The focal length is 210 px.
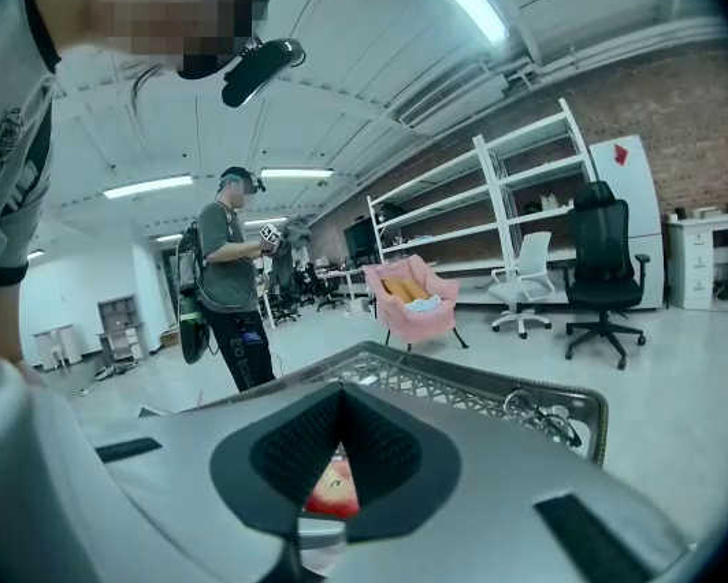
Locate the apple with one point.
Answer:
(333, 486)

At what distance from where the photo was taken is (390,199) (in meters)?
2.741

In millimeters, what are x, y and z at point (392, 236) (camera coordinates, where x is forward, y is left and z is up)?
(3068, -433, 837)

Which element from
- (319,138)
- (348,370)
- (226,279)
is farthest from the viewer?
(319,138)

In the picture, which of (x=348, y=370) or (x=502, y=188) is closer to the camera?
(x=348, y=370)

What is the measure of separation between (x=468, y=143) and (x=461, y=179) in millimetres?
468

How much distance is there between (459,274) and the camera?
2594 mm

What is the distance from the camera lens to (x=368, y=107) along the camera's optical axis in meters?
1.703

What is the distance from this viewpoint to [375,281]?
1.663 meters

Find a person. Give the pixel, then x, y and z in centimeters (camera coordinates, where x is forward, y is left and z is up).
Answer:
[231, 289], at (80.5, 57.6, 0.2)

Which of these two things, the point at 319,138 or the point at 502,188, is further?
the point at 319,138

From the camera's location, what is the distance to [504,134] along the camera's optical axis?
66.52 inches

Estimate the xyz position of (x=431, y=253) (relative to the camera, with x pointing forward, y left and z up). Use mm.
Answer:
(2827, -955, 519)

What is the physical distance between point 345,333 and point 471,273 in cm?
172.5

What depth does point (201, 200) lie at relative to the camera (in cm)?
268.1

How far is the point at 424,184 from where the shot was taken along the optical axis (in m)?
2.337

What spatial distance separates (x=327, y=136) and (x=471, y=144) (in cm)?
177.4

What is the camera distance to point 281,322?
3625 millimetres

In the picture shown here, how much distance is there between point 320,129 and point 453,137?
1.651 metres
